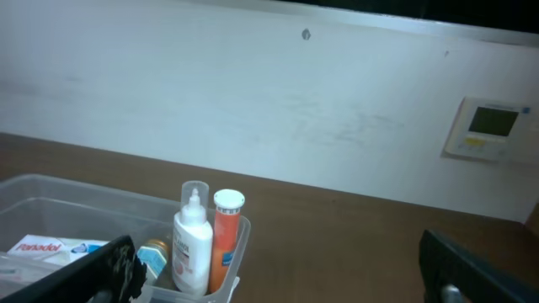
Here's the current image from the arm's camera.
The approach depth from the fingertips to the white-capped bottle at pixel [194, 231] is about 166 millimeters.
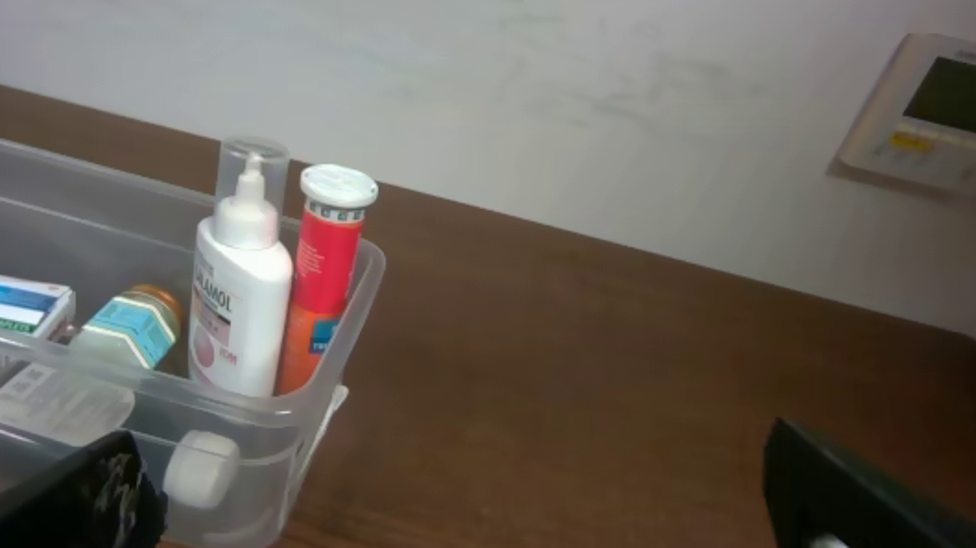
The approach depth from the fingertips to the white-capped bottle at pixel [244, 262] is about 167 millimeters.
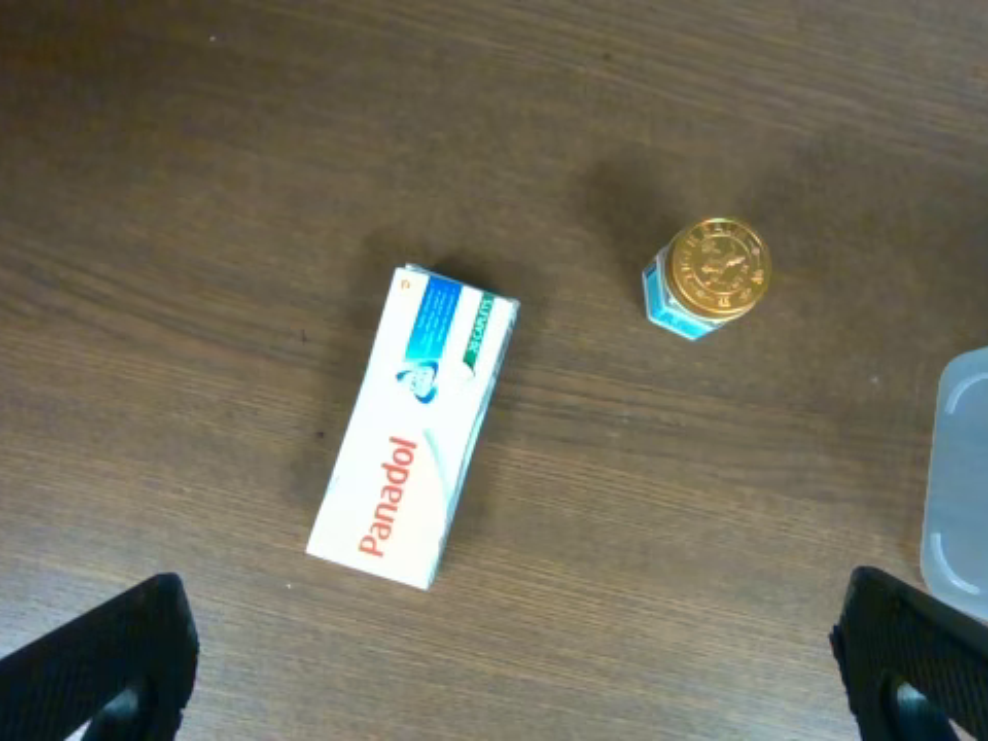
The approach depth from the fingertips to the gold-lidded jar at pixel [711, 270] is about 176 millimeters.
